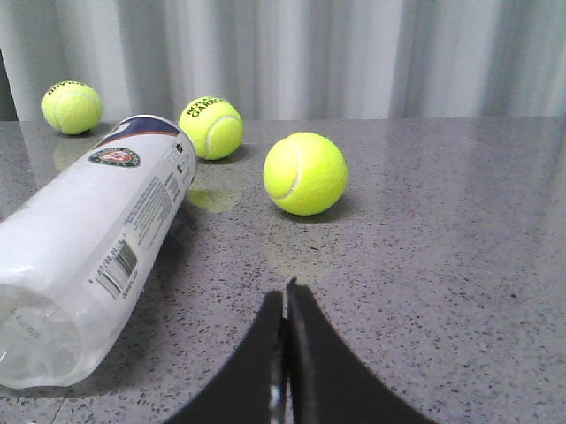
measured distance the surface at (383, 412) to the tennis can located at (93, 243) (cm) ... 16.6
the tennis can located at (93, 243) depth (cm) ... 19.6
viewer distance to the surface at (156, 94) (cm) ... 64.3
